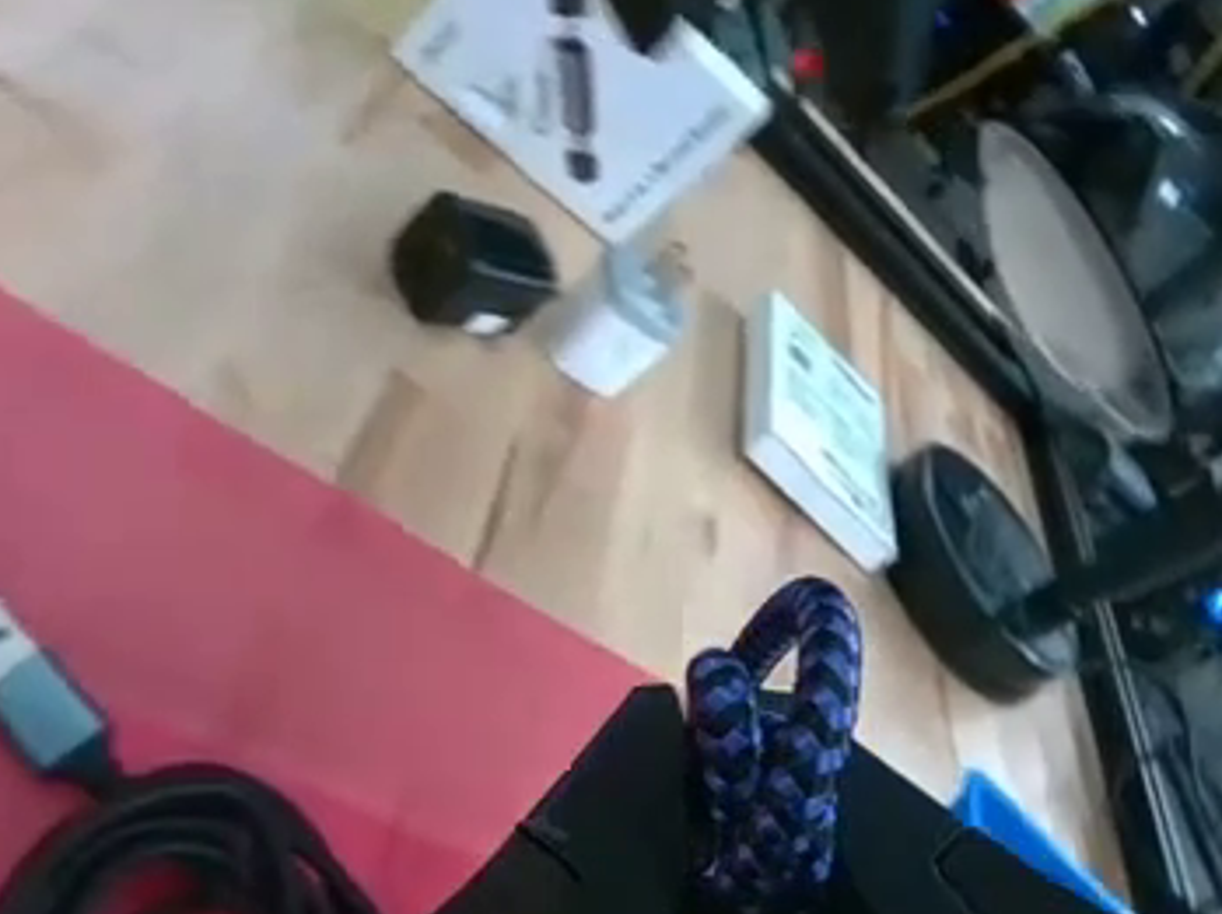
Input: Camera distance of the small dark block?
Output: 33.5cm.
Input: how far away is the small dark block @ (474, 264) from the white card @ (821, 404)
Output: 20.8cm.
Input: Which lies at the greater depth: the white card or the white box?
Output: The white card.
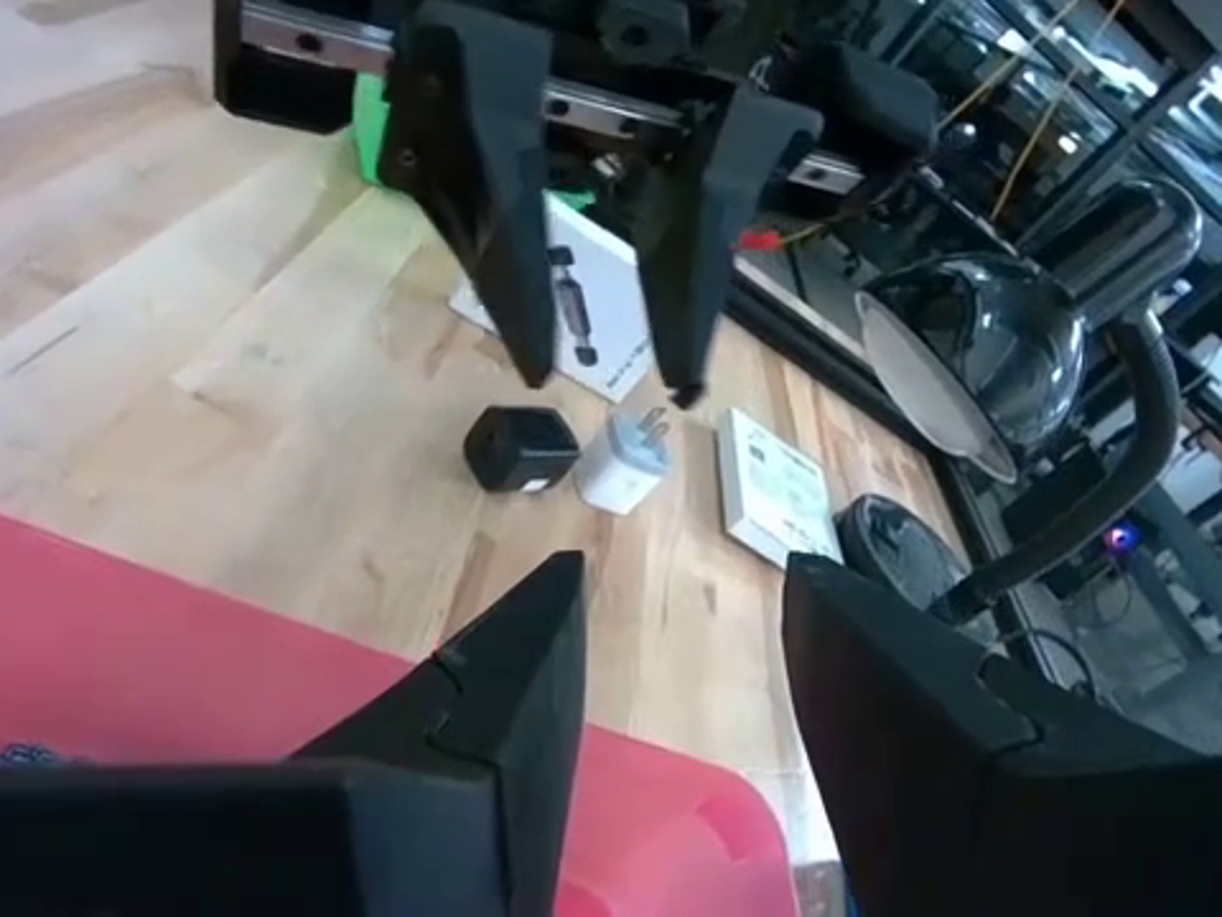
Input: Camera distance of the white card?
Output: 51.1cm.
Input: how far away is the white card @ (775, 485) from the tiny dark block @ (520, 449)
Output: 20.3cm.
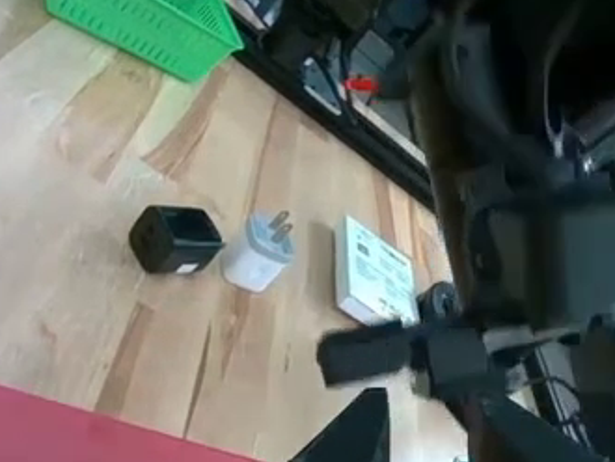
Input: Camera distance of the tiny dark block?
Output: 34.2cm.
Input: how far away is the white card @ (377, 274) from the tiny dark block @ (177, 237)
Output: 20.4cm.
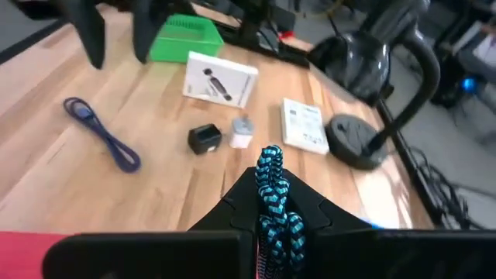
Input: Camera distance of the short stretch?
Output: 9.4cm.
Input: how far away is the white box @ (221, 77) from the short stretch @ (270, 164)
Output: 35.4cm.
